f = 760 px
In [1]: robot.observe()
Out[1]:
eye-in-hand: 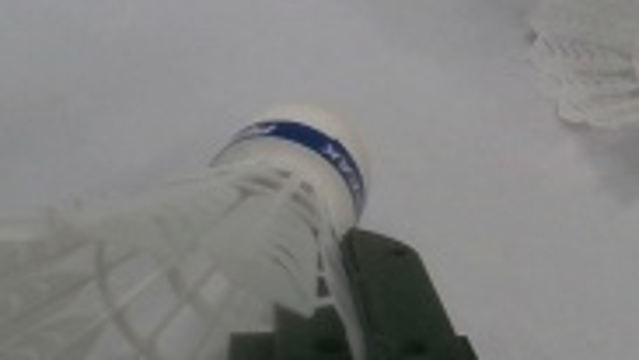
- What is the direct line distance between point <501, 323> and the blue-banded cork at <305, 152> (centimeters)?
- It's about 8.0 cm.
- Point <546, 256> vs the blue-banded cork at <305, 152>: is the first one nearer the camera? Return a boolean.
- False
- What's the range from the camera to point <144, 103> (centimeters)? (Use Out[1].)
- Roughly 18.8 cm from the viewpoint.
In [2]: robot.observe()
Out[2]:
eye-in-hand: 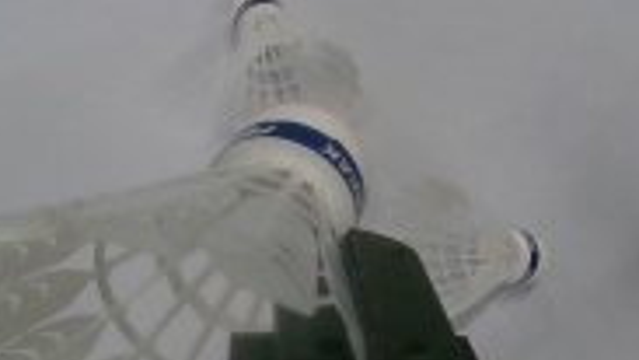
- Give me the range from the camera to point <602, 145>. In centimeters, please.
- It's 43.9 cm away.
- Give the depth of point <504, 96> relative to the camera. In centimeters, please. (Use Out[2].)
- 43.3 cm.
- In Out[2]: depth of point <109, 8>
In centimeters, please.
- 36.8 cm, roughly.
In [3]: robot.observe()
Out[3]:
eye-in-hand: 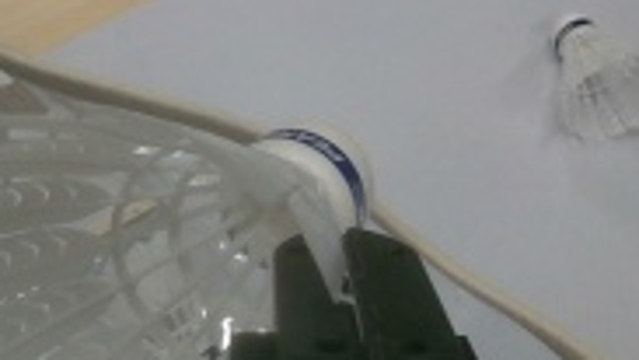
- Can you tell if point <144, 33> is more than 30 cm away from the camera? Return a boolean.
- True
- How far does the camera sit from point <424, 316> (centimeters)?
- It's about 9.1 cm away.
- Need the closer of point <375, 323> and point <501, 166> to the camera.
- The closer one is point <375, 323>.
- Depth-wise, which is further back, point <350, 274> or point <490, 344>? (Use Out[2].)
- Point <490, 344> is the more distant one.
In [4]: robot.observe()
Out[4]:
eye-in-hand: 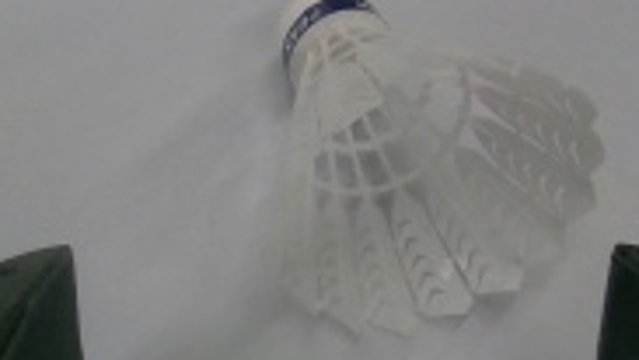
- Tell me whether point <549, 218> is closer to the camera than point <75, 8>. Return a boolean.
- True
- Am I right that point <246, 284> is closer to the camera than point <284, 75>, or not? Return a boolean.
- True
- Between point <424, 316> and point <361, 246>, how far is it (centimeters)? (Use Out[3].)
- Estimated: 3.5 cm.
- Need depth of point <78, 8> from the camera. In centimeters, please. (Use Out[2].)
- Approximately 36.2 cm.
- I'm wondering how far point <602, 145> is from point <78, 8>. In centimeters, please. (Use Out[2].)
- The distance is about 29.0 cm.
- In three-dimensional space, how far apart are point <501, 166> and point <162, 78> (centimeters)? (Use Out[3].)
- Close to 20.2 cm.
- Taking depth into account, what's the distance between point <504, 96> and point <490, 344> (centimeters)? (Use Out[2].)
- Roughly 14.8 cm in a straight line.
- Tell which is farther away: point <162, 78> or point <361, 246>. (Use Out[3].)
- Looks like point <162, 78>.
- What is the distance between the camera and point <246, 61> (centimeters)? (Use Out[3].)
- Somewhere near 45.4 cm.
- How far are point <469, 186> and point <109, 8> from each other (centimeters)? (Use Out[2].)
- Straight line: 19.9 cm.
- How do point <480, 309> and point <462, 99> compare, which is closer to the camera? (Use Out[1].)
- Point <480, 309>.
